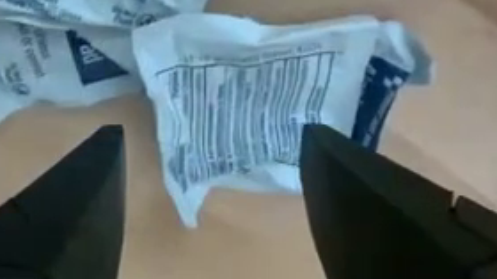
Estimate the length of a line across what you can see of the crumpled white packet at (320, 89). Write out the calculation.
Physical span ~ 5.7 cm
Edge pixels: (157, 127), (415, 68)
Span in the image = sqrt((415 - 157)**2 + (127 - 68)**2) = 265 px
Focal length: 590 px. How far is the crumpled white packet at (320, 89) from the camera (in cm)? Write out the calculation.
Distance from the camera = focal length * physical span / span in the image = 590 * 5.7 / 265 = 12.7 cm
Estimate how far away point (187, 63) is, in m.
0.115
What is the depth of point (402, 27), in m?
0.122
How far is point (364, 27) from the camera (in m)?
0.119
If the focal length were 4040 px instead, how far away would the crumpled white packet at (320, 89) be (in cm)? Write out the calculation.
Distance from the camera = focal length * physical span / span in the image = 4040 * 5.7 / 265 = 86.9 cm
